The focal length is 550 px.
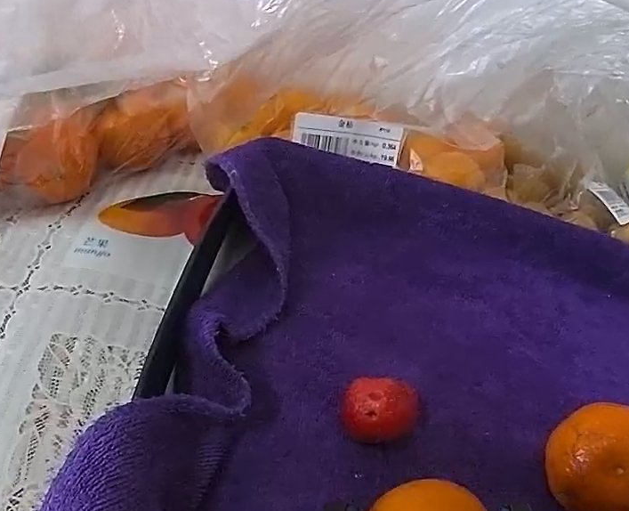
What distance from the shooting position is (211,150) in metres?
0.29

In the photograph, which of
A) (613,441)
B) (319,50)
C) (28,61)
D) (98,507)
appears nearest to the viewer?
(98,507)

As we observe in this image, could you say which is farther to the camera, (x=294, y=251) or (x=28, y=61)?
(x=294, y=251)

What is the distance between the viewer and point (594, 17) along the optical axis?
0.20 meters

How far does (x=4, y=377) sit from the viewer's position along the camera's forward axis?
0.565 ft

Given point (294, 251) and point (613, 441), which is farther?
point (294, 251)

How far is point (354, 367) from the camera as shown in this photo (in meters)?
0.20

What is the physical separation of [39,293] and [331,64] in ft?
0.52

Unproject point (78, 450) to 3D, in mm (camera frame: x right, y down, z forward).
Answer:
(-61, 44, 122)

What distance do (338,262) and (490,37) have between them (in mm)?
122

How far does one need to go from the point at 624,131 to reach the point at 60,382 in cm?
27.8

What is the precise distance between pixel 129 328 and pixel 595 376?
202 millimetres

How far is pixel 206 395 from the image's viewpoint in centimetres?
16.0

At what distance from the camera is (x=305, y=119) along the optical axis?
27.5cm

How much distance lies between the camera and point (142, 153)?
0.28 m

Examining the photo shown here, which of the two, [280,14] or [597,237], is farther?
[597,237]

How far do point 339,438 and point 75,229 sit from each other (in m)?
0.16

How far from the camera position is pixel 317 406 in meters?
0.18

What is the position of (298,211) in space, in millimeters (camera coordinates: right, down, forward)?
(-8, -21, 255)

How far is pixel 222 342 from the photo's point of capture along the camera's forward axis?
179 mm

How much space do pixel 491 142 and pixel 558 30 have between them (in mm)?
74

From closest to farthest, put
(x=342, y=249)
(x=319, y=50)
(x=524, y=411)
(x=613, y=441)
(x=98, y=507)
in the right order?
(x=98, y=507), (x=613, y=441), (x=524, y=411), (x=319, y=50), (x=342, y=249)

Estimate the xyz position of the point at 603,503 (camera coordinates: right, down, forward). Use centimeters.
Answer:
(9.1, 7.7, 14.2)
